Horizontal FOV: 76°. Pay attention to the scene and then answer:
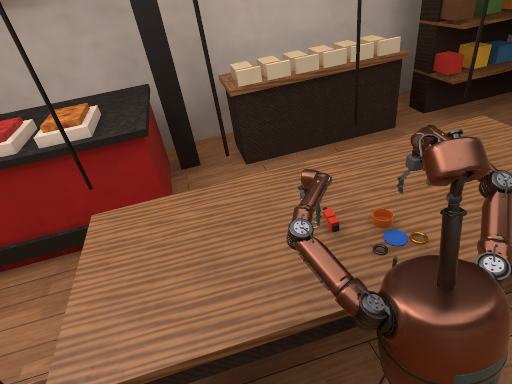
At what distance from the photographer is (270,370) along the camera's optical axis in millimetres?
2125

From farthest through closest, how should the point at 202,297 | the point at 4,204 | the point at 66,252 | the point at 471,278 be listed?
the point at 66,252, the point at 4,204, the point at 202,297, the point at 471,278

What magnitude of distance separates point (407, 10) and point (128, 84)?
429.4 centimetres

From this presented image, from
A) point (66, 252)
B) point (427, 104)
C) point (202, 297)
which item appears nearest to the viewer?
point (202, 297)

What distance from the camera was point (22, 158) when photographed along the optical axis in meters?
2.737

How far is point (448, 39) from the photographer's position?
441.6 centimetres

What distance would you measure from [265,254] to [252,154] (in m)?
2.690

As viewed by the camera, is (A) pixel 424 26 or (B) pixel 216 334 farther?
(A) pixel 424 26

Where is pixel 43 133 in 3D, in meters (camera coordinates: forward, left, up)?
(2.831, 1.819, 0.501)

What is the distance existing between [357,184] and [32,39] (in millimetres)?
4289

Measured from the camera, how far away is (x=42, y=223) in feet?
10.276

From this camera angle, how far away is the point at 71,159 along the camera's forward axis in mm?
2892

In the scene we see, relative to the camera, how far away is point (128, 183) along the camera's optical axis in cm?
314.3

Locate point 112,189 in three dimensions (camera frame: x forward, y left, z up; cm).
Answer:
(313.3, 135.9, 2.4)

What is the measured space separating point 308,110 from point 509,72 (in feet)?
10.805

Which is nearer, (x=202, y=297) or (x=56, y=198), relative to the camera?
(x=202, y=297)

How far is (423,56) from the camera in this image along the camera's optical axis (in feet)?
15.236

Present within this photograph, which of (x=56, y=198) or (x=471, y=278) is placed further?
(x=56, y=198)

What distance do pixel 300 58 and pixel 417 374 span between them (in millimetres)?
3426

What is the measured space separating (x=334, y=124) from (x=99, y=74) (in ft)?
10.557

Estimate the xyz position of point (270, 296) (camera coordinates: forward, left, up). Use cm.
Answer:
(155.2, -6.8, -49.1)

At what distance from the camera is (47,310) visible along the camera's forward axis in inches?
110.11

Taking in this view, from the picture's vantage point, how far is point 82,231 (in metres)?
3.193
